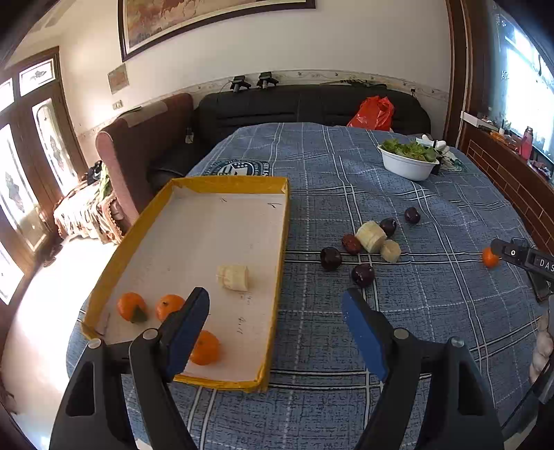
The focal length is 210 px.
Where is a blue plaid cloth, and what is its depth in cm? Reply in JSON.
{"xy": [346, 398], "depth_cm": 14.3}
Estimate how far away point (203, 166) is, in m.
0.496
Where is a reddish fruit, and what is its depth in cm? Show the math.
Pixel: (350, 243)
Opposite edges: (344, 234), (357, 254)
Size in pixels = √((357 - 344)² + (254 - 234)²) = 24 px
Real size ≈ 3.2 cm
Depth = focal length × real size / size in pixels = 210 × 3.2 / 24 = 28.0 cm
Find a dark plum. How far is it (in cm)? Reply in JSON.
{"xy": [363, 274], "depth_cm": 23.0}
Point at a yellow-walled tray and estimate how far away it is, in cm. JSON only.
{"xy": [282, 242], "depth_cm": 24.4}
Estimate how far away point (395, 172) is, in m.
0.391
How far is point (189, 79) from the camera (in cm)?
144.8
